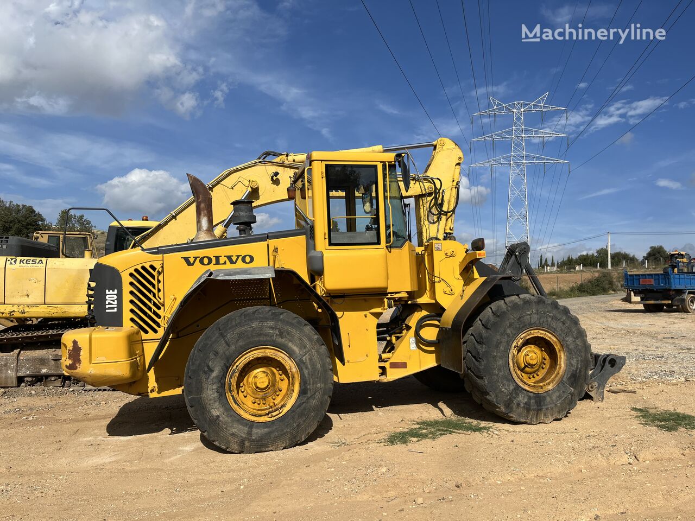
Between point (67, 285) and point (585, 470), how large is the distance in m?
8.52

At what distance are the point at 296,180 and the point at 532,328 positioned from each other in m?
3.45

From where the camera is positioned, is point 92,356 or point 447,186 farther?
point 447,186

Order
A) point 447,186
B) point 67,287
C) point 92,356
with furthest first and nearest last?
1. point 67,287
2. point 447,186
3. point 92,356

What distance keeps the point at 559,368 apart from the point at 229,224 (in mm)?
5175

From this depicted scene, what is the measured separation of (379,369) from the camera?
590 centimetres

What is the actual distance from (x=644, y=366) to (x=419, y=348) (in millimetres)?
5327

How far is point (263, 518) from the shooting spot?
3662 mm

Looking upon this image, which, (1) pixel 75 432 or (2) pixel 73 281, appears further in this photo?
(2) pixel 73 281

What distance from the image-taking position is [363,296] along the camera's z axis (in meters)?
5.89

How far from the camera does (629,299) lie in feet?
80.9

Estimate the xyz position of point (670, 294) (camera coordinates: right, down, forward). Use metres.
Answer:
(14.20, 1.49, 22.36)

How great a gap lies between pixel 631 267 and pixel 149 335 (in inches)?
2462

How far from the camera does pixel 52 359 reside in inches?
326

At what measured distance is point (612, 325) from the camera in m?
17.0

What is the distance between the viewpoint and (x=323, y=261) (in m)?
5.57

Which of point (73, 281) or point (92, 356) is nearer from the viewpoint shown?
point (92, 356)

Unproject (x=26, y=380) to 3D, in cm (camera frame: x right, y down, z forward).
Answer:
(-529, 198, 837)

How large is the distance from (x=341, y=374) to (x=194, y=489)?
6.66 ft

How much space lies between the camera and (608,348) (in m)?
11.8

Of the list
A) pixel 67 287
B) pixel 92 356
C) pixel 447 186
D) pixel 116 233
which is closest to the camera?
pixel 92 356

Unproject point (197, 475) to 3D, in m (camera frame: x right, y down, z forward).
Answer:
(-1.33, 1.91, 4.52)

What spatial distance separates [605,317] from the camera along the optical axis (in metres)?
20.2
